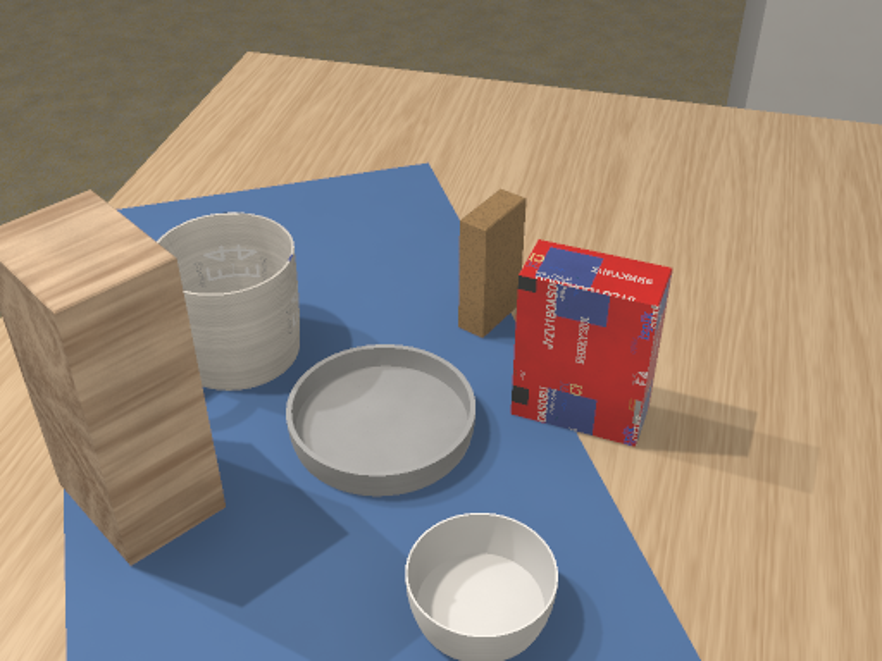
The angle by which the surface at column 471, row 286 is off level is 90°.
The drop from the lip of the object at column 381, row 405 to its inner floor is 1.4 centimetres.
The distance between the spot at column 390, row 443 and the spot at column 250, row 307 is 10.8 centimetres.
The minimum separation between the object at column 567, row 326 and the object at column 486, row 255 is 4.4 centimetres.
